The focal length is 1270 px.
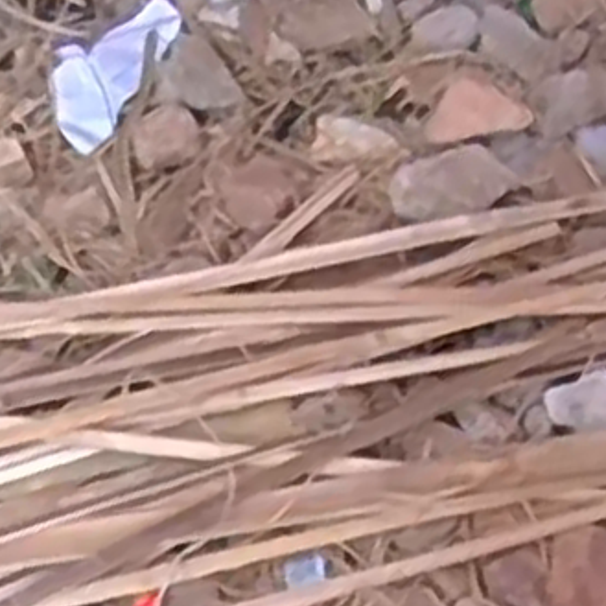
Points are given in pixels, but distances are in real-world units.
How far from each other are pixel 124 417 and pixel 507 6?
0.538 m

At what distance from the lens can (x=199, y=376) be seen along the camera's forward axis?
0.951 meters

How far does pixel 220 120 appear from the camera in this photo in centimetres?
115.6

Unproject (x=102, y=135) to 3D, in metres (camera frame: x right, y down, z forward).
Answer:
(-0.182, -0.154, 1.176)

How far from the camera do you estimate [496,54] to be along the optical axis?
1.135m

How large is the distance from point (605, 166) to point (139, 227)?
402 mm

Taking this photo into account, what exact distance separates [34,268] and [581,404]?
46.5 centimetres

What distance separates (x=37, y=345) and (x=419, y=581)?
37.0 cm

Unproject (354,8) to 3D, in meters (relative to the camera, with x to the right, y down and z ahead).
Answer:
(0.051, -0.288, 1.231)

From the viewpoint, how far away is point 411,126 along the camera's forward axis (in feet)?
3.694

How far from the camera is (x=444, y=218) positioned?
102.3 cm

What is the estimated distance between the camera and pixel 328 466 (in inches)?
35.75

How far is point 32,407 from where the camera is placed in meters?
0.966

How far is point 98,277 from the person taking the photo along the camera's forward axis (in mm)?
1088

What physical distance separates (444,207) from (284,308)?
0.156m

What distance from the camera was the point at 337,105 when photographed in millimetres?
1164

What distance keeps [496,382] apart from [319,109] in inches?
13.99

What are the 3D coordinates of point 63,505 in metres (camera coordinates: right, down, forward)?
(-0.168, 0.143, 0.920)
